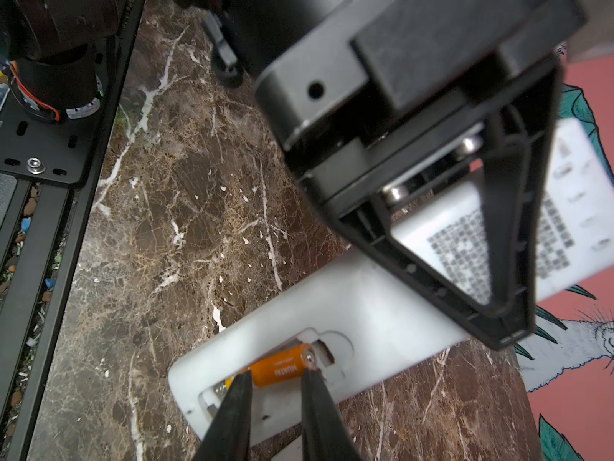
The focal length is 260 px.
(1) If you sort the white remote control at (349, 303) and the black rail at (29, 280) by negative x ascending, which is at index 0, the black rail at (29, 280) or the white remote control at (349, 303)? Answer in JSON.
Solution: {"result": "the white remote control"}
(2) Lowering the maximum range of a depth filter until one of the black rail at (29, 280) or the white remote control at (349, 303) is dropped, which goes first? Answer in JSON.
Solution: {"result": "the black rail"}
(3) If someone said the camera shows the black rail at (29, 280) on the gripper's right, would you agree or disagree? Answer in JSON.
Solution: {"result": "disagree"}
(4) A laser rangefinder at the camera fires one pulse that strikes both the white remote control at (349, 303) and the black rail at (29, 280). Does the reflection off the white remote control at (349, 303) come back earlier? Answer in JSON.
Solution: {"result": "yes"}
